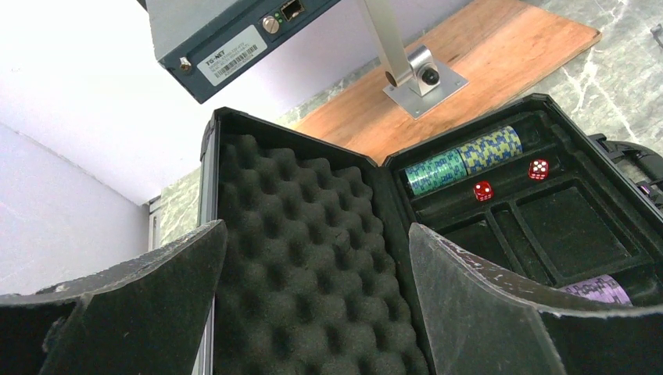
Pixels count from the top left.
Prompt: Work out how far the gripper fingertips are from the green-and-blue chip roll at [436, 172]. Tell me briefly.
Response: It's 30.1 centimetres.

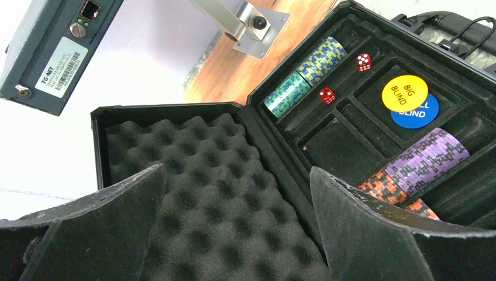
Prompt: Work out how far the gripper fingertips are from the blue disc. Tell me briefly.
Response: It's 25.7 centimetres.

